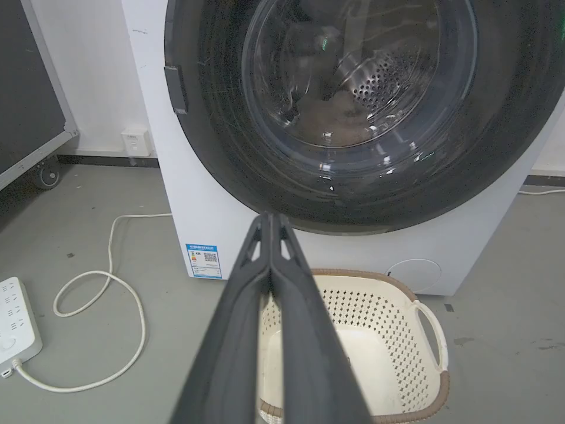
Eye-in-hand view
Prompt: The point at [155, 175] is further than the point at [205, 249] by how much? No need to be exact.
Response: I'd say 49 centimeters.

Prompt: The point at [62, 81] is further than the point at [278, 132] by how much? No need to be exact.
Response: I'd say 52 centimeters.

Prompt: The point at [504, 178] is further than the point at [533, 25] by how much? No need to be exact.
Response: I'd say 16 centimeters.

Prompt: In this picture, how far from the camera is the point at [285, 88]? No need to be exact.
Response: Estimated at 44 centimeters.

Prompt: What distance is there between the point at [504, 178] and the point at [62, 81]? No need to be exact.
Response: That's roughly 135 centimeters.

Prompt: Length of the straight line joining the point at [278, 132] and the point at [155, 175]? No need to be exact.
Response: Best guess: 81 centimeters.

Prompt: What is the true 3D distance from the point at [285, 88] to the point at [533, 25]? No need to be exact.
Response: That's roughly 31 centimeters.

